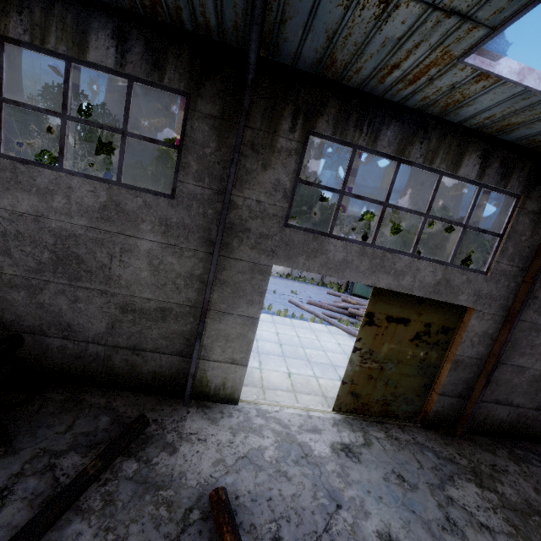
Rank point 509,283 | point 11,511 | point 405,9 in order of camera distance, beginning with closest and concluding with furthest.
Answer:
point 405,9 → point 11,511 → point 509,283

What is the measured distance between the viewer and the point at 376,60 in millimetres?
4715

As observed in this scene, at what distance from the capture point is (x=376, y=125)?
5824 mm

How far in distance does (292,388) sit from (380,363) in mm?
2845

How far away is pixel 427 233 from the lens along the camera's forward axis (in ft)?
86.2

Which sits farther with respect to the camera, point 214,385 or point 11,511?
point 214,385

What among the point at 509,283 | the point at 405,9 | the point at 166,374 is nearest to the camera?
the point at 405,9

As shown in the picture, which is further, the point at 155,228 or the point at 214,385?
the point at 214,385

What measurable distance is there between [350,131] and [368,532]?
7.75 m

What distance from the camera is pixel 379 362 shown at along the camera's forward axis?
7559 millimetres

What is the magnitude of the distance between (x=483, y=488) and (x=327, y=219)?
23189 millimetres

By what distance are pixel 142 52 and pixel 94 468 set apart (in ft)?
24.3

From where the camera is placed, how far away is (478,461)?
727cm

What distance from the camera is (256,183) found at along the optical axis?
5.83 m

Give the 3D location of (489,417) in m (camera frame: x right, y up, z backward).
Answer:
(6.64, -4.46, -8.22)

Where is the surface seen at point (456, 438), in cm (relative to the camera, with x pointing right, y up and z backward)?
(551, -496, -800)

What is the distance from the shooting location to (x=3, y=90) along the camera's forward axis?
5020 millimetres

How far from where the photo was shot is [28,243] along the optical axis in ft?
18.4

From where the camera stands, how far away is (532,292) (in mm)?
7316

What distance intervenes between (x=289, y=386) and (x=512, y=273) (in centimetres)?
697

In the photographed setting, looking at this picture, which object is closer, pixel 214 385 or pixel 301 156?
pixel 301 156

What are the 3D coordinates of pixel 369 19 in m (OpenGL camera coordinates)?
(1.45, 3.67, -3.96)

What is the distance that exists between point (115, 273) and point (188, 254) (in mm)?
1656
